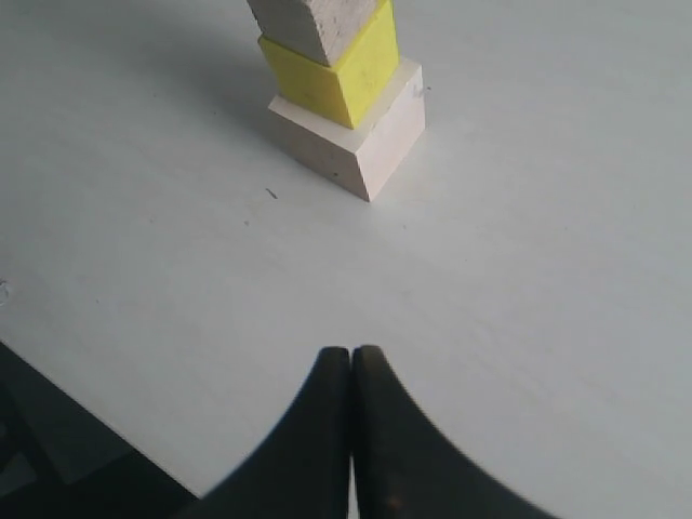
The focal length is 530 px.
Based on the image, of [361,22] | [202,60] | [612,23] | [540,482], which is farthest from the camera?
[202,60]

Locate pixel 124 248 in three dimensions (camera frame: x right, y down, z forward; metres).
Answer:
(-0.185, 0.008, 0.451)

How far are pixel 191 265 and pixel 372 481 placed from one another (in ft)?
1.259

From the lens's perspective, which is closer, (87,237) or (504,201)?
(504,201)

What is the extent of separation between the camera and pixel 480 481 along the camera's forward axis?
0.069m

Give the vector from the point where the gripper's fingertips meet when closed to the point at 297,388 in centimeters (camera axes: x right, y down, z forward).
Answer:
(-3.5, 7.4, 26.3)

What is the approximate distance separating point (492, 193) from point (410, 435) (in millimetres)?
351

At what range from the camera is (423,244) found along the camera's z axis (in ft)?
1.327

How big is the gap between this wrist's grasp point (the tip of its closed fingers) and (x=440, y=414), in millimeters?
262

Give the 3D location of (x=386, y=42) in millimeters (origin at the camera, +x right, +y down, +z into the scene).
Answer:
(26, -124, 337)

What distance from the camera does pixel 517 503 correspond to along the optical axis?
0.064 m

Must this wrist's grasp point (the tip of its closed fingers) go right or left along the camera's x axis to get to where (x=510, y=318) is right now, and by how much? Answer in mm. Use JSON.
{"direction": "right", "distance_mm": 115}

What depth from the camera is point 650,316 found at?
1.177 feet

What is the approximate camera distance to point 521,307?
375mm

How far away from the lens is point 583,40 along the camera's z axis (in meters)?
0.444

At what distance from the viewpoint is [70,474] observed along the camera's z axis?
0.525 meters

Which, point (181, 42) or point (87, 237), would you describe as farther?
point (181, 42)

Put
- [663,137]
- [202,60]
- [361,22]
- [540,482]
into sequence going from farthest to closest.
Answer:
1. [202,60]
2. [663,137]
3. [540,482]
4. [361,22]

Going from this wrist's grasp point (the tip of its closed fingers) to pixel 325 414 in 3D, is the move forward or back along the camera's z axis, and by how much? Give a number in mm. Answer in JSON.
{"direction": "back", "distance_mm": 34}

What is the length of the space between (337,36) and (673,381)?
298 mm

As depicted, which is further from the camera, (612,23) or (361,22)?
(612,23)

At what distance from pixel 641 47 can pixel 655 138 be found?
0.085m

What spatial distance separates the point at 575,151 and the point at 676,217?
0.272 feet

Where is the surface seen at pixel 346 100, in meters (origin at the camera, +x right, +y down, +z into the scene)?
(0.001, -0.085, 0.328)

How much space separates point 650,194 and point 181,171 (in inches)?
14.70

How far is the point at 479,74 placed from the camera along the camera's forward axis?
17.70 inches

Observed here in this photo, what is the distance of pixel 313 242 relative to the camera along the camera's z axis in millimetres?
421
